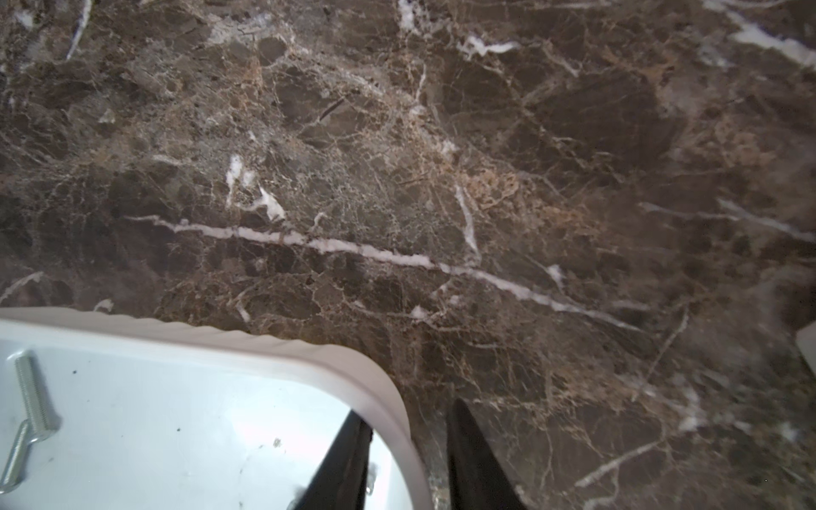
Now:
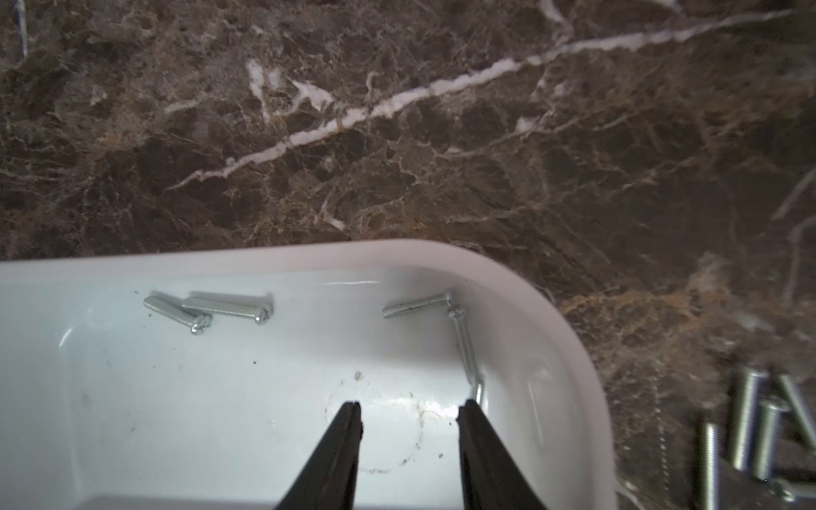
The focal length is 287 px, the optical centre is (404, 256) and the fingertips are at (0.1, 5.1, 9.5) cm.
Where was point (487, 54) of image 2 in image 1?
[412, 245]
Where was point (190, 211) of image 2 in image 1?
[134, 243]
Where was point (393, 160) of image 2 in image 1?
[309, 287]
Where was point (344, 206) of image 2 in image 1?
[256, 304]
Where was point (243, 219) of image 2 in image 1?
[172, 272]
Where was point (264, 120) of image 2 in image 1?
[225, 205]
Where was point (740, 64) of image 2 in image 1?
[591, 350]
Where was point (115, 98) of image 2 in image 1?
[120, 127]
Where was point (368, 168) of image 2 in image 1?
[288, 284]
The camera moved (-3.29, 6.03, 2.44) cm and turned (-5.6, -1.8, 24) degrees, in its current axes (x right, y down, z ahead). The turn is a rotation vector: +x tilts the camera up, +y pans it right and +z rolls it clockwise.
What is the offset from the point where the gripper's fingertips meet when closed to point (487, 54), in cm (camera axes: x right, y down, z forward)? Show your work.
Match in image 1: (412, 245)
Lens distortion: small
With the camera's turn undone = (412, 245) rotated by (5.6, 1.8, -24) degrees = (410, 213)
Disparity in y = 213 - 54 = 159 px
Pixels from centre = 213 - 256 = -43 px
Depth = (focal length * move down - pixels from centre * move ahead) / disparity = (287 * 6.03 - (-43) * 2.44) / 159 = (1730.61 - (-104.92)) / 159 = 1835.53 / 159 = 11.5 cm
Right of the camera ≈ 3.4 cm
Down from the camera ≈ -7.5 cm
Offset = (right, down, depth) - fingertips = (3.4, -7.5, 11.5) - (0.1, 5.1, 9.5) = (3.3, -12.6, 2.0) cm
Between the fingers? no
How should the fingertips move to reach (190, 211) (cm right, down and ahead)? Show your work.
Match in image 1: (134, 243)
Lens distortion: small
With the camera's turn undone = (134, 243) rotated by (5.6, 1.8, -24) degrees = (164, 322)
Disparity in y = 322 - 211 = 111 px
Pixels from centre = 322 - 256 = 66 px
Depth = (focal length * move down - pixels from centre * move ahead) / disparity = (287 * 6.03 - 66 * 2.44) / 111 = (1730.61 - 161.04) / 111 = 1569.57 / 111 = 14.1 cm
Right of the camera = (x - centre x) * depth / focal length = (190 - 404) * 14.1 / 287 = -10.5 cm
Down from the camera = (y - centre y) * depth / focal length = (211 - 256) * 14.1 / 287 = -2.2 cm
Offset = (right, down, depth) - fingertips = (-10.5, -2.2, 14.1) - (0.1, 5.1, 9.5) = (-10.6, -7.3, 4.6) cm
Between the fingers? no
